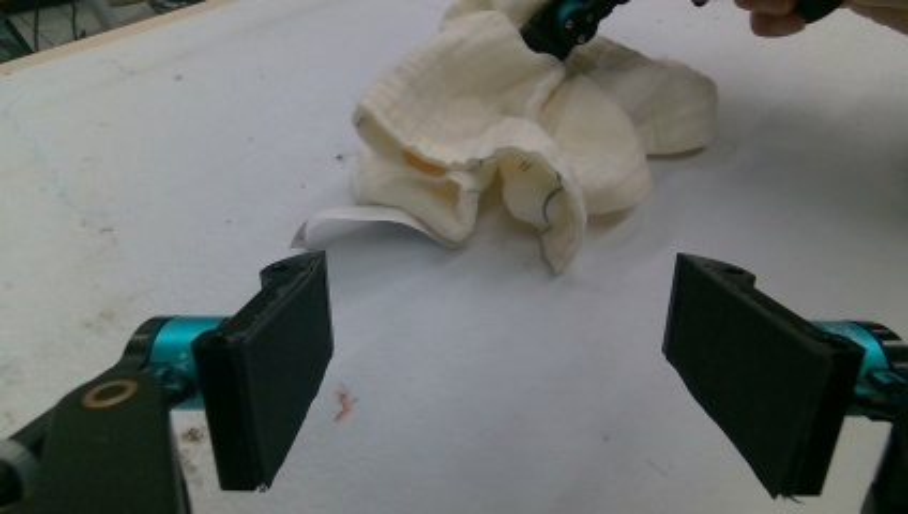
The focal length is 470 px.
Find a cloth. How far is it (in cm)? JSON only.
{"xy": [482, 112], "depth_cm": 21.4}
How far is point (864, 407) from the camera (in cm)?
7.0
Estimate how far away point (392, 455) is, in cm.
14.8
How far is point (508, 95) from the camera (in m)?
0.220
